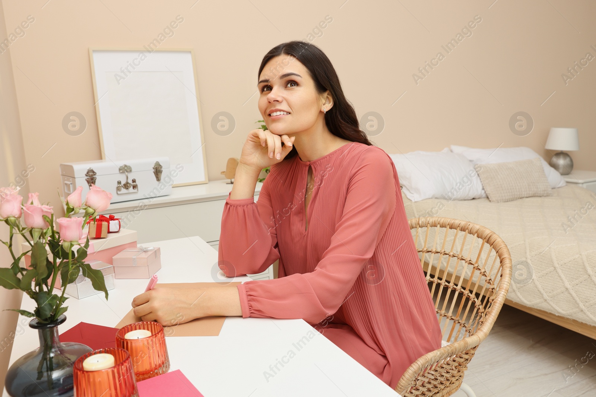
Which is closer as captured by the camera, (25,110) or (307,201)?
(307,201)

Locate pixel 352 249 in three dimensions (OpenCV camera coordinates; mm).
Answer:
(128, 120, 1018)

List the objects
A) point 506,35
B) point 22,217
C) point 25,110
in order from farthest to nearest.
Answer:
point 506,35, point 25,110, point 22,217

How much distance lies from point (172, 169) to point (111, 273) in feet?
5.27

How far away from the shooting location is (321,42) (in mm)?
3107

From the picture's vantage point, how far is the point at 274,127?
1.23 m

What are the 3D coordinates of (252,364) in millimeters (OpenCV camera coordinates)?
(-79, 291, 751)

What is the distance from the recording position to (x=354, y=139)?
132 cm

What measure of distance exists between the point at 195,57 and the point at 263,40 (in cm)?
49

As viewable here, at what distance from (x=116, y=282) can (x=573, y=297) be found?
5.93 ft

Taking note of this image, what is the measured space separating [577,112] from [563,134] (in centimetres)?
64

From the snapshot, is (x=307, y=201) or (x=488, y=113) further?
(x=488, y=113)

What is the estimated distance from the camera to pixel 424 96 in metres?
3.54

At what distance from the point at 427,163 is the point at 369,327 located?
2.18 m

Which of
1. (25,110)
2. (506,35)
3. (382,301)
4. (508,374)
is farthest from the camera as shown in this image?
(506,35)

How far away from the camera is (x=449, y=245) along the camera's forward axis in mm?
2383

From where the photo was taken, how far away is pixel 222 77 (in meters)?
2.80

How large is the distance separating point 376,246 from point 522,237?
1.36m

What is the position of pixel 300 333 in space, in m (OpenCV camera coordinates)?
(0.00, 0.27, 0.86)

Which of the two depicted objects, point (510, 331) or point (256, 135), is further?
point (510, 331)

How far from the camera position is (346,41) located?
10.5ft

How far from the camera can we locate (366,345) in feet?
3.71

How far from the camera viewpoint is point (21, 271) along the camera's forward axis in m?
0.64
